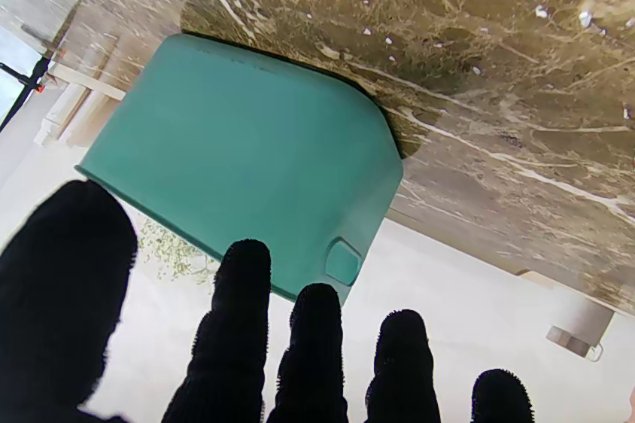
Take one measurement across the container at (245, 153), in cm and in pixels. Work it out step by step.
Actual size ~ 14.4 cm
Edges: (201, 250), (303, 67)
Size in the image = sqrt((303 - 201)**2 + (250 - 67)**2) = 210 px
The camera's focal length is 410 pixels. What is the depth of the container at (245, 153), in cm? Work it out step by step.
Depth = focal length * actual size / size in the image = 410 * 14.4 / 210 = 28.1 cm
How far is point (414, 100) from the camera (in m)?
0.261
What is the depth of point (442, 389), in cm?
55.5
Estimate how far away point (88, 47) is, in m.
0.575
